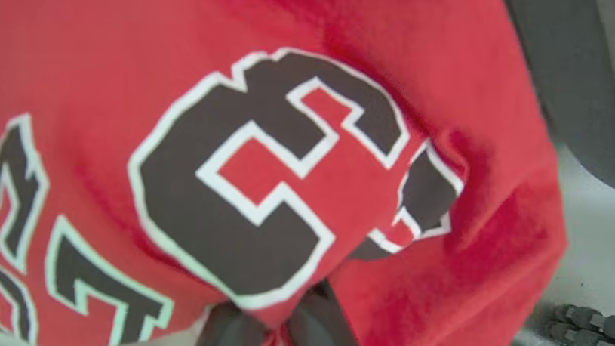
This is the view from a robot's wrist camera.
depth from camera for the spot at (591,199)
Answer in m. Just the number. 0.501
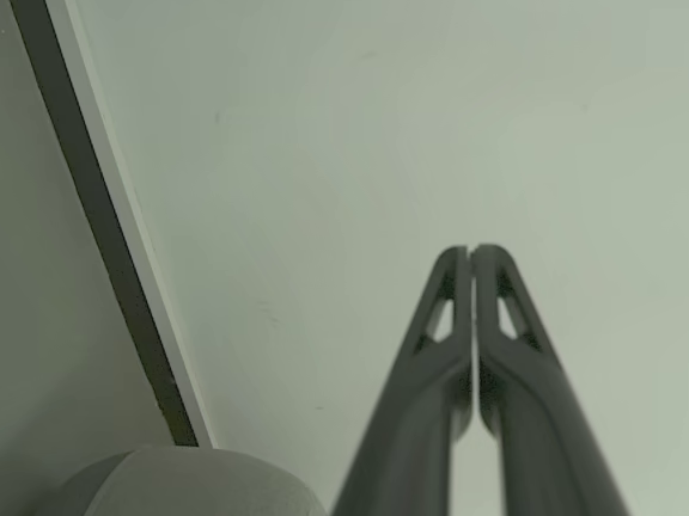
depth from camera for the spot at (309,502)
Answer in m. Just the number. 0.705
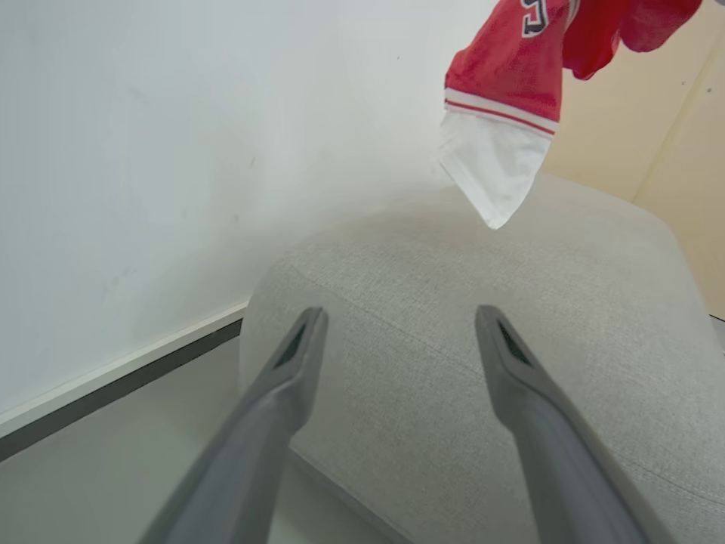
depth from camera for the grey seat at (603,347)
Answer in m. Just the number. 0.334
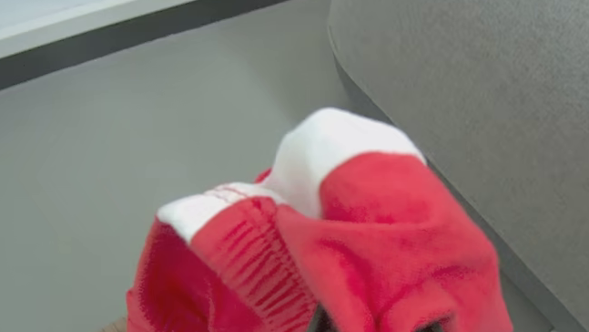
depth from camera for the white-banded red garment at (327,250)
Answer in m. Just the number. 0.084
